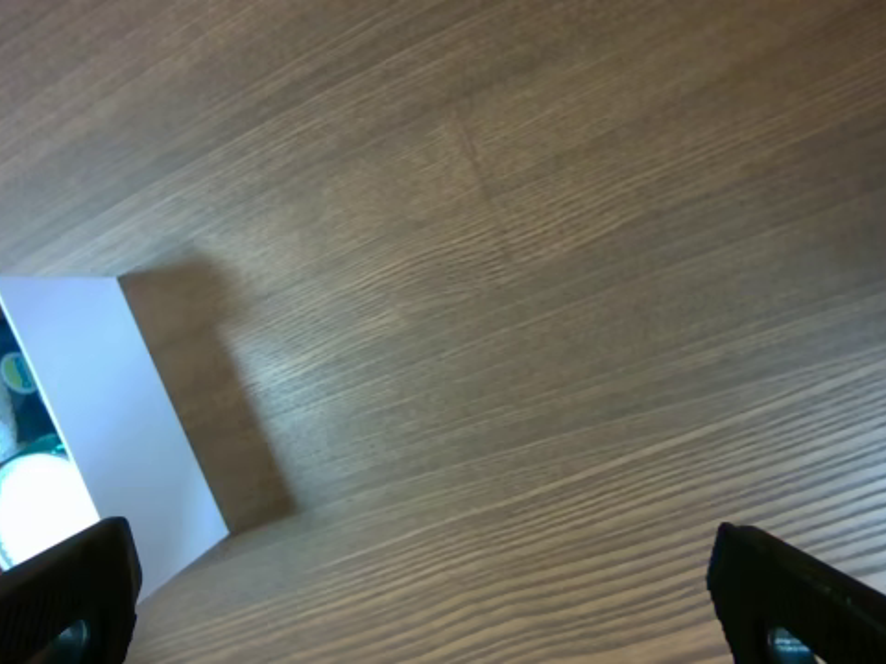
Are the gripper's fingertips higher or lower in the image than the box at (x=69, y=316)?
Lower.
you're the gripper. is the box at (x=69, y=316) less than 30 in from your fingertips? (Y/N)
Y.
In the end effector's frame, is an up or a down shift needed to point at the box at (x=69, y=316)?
Down.
